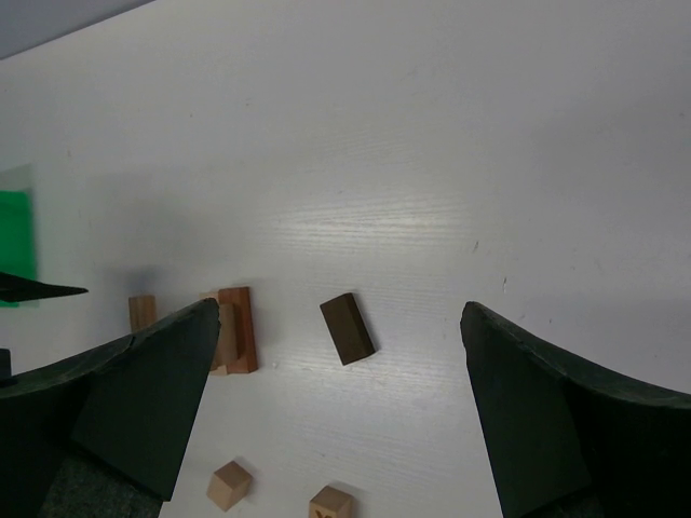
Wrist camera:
For the dark block seen at (351, 339) to get to the light-tan wood block seen at (229, 486), it must be dragged across the image to the left.
Vertical direction in the photo, the dark block seen at (351, 339) to the light-tan wood block seen at (229, 486): down.
